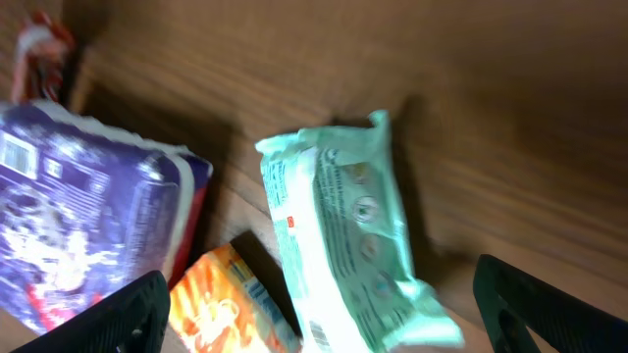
what correction lines the end effector up with the pale green packet at pixel (x=369, y=310)? horizontal and vertical
Answer in millimeters. right by 25 millimeters, down by 38 millimeters
Vertically, in the tool's frame, how far is it from the tool tip's line to the orange box at pixel (x=226, y=319) in millimeters? down by 67 millimeters
quick check: the orange box at pixel (x=226, y=319) left or right of the tool tip left
